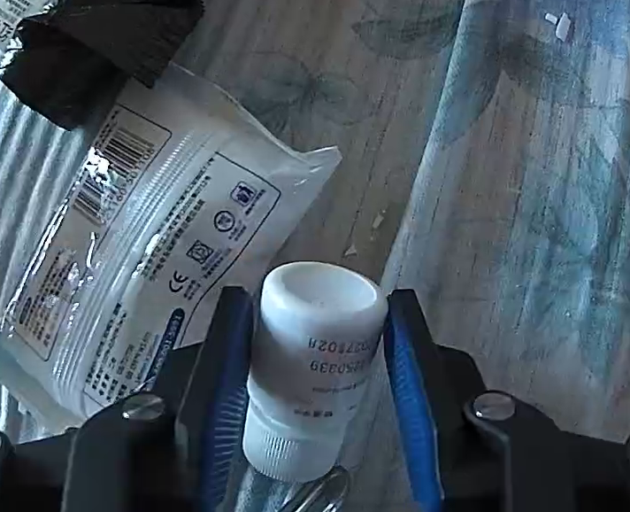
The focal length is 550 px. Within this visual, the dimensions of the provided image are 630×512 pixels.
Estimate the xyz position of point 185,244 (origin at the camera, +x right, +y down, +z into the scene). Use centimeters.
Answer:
(-3.3, -0.2, 13.7)

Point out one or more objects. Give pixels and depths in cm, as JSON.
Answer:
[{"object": "sealed white pouch", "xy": [155, 249], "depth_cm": 13.7}, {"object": "small white bottle", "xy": [314, 364], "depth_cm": 11.4}]

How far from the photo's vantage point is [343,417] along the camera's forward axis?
12.7 cm

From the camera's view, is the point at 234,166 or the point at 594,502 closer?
the point at 594,502

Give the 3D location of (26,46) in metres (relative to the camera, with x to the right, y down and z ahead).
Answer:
(-0.080, -0.055, 0.127)

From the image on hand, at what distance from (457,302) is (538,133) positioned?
57 mm

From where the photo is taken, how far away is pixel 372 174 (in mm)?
156

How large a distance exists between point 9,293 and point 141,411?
109 millimetres

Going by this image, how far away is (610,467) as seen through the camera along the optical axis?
7.0cm

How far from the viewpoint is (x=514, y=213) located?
153 mm

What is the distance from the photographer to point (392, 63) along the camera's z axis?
6.21 inches

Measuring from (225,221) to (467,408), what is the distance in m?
0.079

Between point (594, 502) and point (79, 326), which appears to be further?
point (79, 326)

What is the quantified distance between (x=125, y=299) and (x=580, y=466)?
11.1 centimetres

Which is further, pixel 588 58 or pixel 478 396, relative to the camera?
pixel 588 58

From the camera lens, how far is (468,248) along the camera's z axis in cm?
15.3

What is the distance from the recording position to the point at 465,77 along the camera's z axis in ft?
0.510

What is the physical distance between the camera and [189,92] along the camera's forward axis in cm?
14.5
